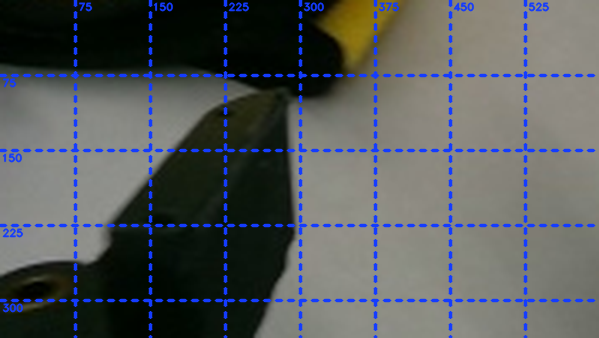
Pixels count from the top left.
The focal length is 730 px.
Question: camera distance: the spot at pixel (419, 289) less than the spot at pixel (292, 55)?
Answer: yes

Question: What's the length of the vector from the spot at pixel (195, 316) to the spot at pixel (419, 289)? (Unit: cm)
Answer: 9.0 centimetres

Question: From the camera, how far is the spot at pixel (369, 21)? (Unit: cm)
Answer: 18.3 centimetres

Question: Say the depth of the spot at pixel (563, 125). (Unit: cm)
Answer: 16.0 centimetres

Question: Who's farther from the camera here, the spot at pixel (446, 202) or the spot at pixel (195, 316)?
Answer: the spot at pixel (446, 202)

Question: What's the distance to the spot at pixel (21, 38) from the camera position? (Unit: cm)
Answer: 22.1 centimetres

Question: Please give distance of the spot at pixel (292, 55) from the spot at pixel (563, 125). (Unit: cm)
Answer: 6.9 centimetres

